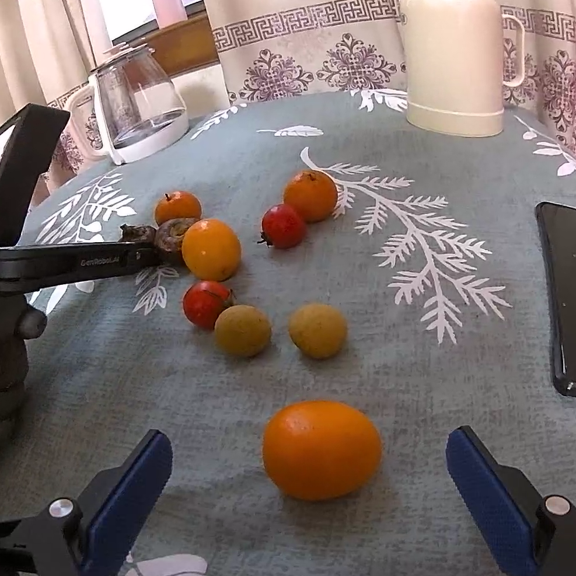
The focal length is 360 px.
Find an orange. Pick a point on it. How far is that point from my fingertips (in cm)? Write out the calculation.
Where the fingertips would meet: pixel (312, 429), depth ~ 12.9 cm
Orange: pixel (321, 451), depth ~ 11.0 cm
Forward = object depth - fingertip depth = 11.0 - 12.9 = -1.9 cm
Right of the fingertips ~ 0.3 cm
Down from the fingertips ~ 0.2 cm
Total distance = sqrt(forward**2 + right**2 + down**2) = sqrt((-1.9)**2 + 0.3**2 + 0.2**2) = 1.9 cm
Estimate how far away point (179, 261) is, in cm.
23.9
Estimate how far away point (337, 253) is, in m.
0.221
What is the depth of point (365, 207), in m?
0.252
